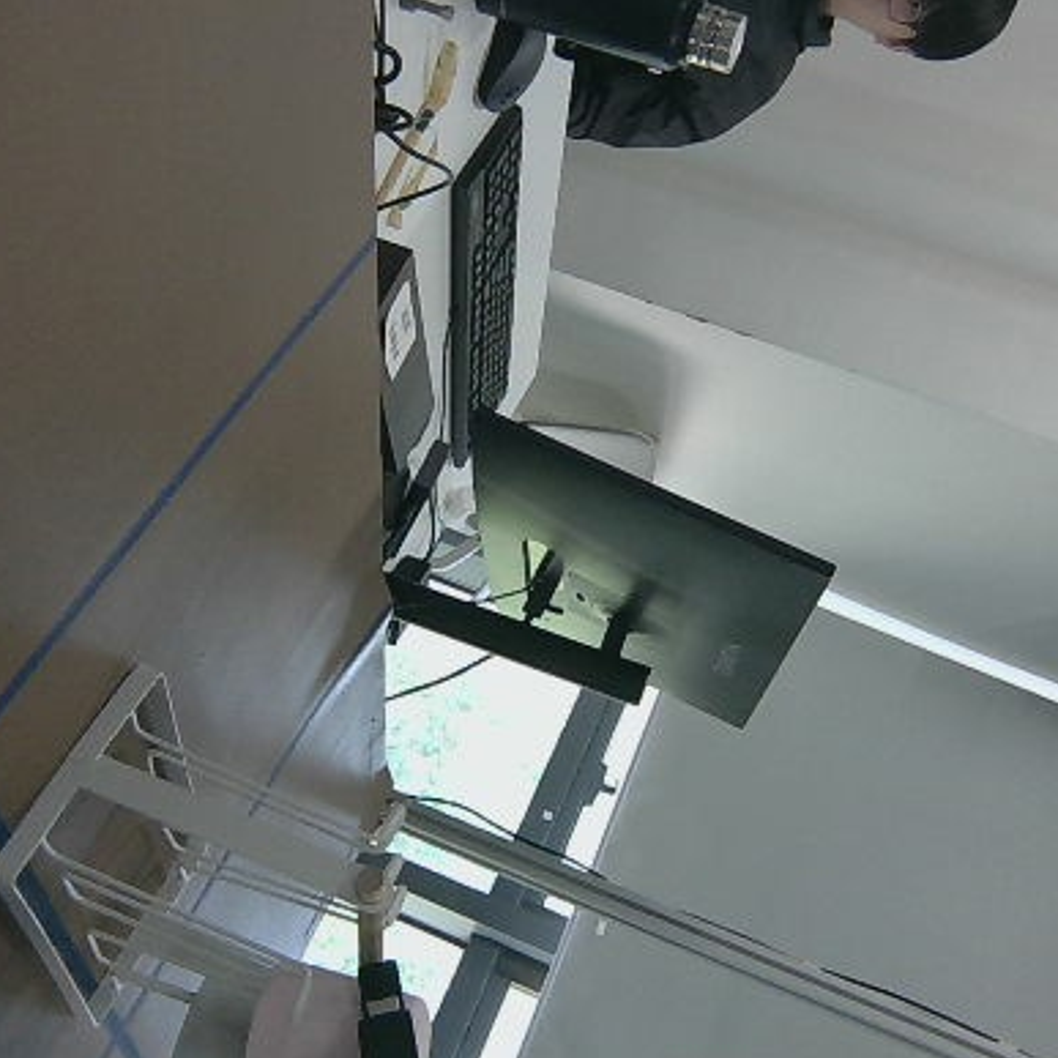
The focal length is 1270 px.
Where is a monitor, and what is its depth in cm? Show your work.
Location: (608, 561)
Endpoints: (479, 507), (788, 646)
Apparent span = √((788 − 479)² + (646 − 507)²) = 339 px
Actual span ≈ 30.9 cm
Depth = focal length × actual span ÷ apparent span = 1270 × 30.9 ÷ 339 = 115.8 cm
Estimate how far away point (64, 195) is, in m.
0.477
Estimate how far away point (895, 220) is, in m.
2.484
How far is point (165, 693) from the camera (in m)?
0.695
